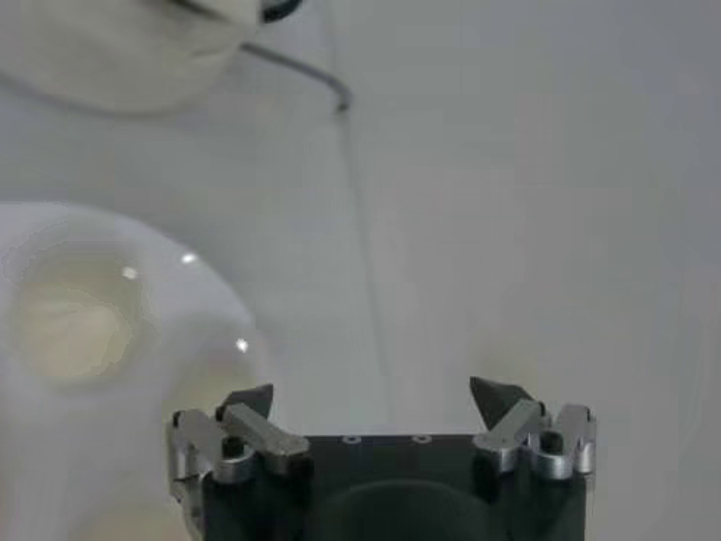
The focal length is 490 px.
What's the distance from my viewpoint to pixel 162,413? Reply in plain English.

It's 34.9 cm away.

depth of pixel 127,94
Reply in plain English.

Around 35.2 cm.

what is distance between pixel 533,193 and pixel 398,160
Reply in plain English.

About 17.3 cm apart.

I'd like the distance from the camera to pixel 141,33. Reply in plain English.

26.6 cm, roughly.

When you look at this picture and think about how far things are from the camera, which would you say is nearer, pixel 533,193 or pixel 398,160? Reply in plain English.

The closer one is pixel 533,193.

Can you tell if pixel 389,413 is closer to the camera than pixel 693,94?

No

